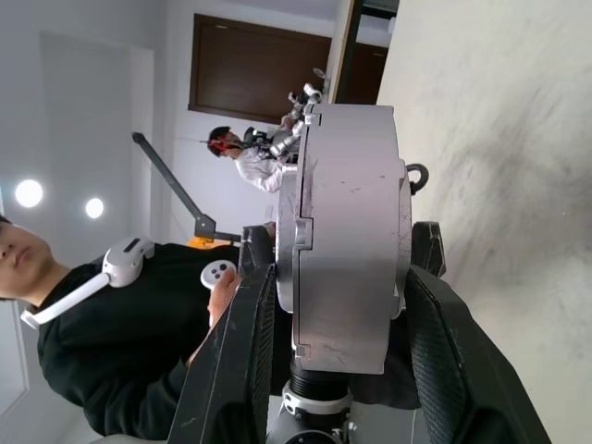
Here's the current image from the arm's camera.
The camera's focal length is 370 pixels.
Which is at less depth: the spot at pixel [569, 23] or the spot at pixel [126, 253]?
spot at pixel [569, 23]
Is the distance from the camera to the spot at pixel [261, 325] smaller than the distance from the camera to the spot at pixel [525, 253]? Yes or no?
yes
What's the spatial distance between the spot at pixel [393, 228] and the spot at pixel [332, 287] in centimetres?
2.0
